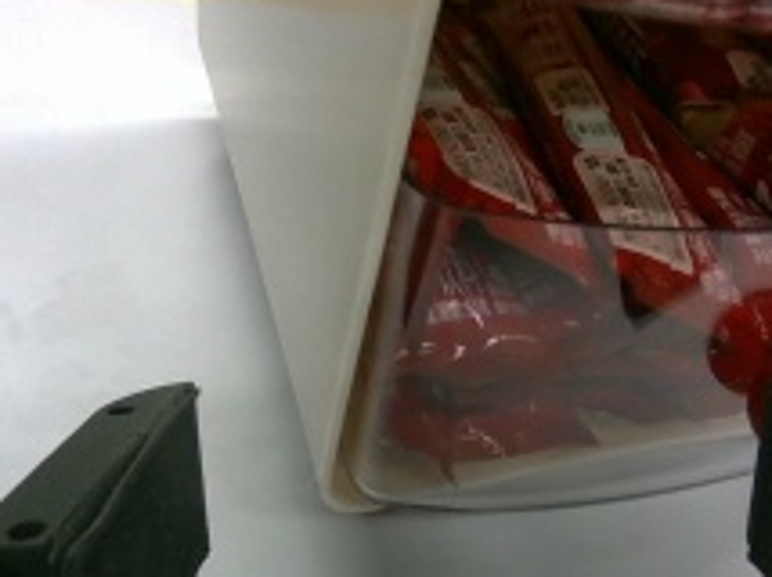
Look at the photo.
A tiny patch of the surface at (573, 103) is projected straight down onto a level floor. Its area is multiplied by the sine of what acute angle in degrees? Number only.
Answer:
84
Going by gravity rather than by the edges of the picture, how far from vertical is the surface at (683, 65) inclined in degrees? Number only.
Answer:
64
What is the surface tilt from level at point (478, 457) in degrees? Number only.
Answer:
80
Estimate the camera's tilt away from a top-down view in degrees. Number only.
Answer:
49
